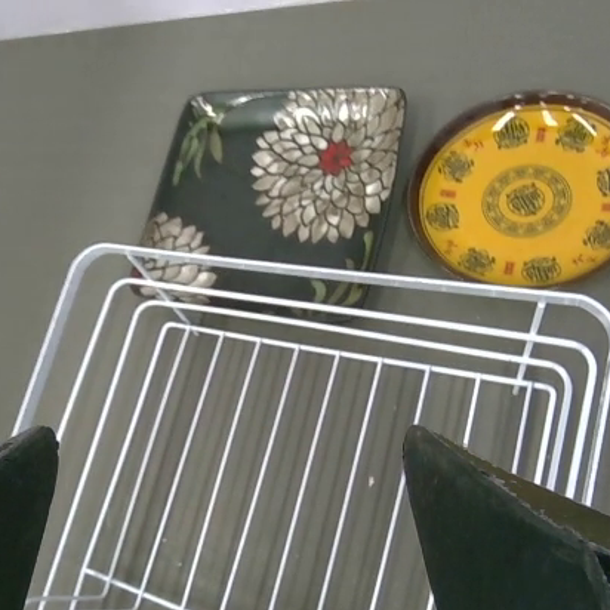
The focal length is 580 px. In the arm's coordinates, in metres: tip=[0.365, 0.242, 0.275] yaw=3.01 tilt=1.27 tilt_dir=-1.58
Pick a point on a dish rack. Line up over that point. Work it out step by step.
Dish rack: pixel (233, 561)
Going straight down, the gripper lands at: (381, 526)
Gap right in the image ≈ -0.102 m
Gap up in the image ≈ -0.020 m
Image right, in the arm's axes = (cos(yaw), sin(yaw)) = (cos(3.01), sin(3.01)) = (-0.991, 0.131)
Image up, in the arm's axes = (-sin(yaw), cos(yaw)) = (-0.131, -0.991)
Move = gap right · image right + gap up · image up = -0.102 · (-0.991, 0.131) + (-0.020) · (-0.131, -0.991) = (0.104, 0.006) m
New position = tip + move = (0.365, 0.242) + (0.104, 0.006) = (0.469, 0.248) m
Distance to move = √(0.104² + 0.006²) = 0.104 m
Lined up to begin with (within 0.02 m)? 0.104 ≥ 0.02, so no
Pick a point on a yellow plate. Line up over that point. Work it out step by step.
Yellow plate: pixel (532, 191)
Going straight down, the gripper lands at: (381, 526)
Gap right in the image ≈ 0.123 m
Gap up in the image ≈ 0.215 m
Image right, in the arm's axes = (cos(yaw), sin(yaw)) = (cos(3.01), sin(3.01)) = (-0.991, 0.131)
Image up, in the arm's axes = (-sin(yaw), cos(yaw)) = (-0.131, -0.991)
Move = gap right · image right + gap up · image up = 0.123 · (-0.991, 0.131) + 0.215 · (-0.131, -0.991) = (-0.150, -0.197) m
New position = tip + move = (0.365, 0.242) + (-0.150, -0.197) = (0.215, 0.045) m
Distance to move = √((-0.150)² + (-0.197)²) = 0.248 m
Lined up to begin with (within 0.02 m)? 0.248 ≥ 0.02, so no
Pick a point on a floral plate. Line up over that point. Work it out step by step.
Floral plate: pixel (279, 176)
Going straight down, the gripper lands at: (381, 526)
Gap right in the image ≈ -0.057 m
Gap up in the image ≈ 0.275 m
Image right, in the arm's axes = (cos(yaw), sin(yaw)) = (cos(3.01), sin(3.01)) = (-0.991, 0.131)
Image up, in the arm's axes = (-sin(yaw), cos(yaw)) = (-0.131, -0.991)
Move = gap right · image right + gap up · image up = -0.057 · (-0.991, 0.131) + 0.275 · (-0.131, -0.991) = (0.020, -0.280) m
New position = tip + move = (0.365, 0.242) + (0.020, -0.280) = (0.385, -0.038) m
Distance to move = √(0.020² + (-0.280)²) = 0.281 m
Lined up to begin with (within 0.02 m)? 0.281 ≥ 0.02, so no
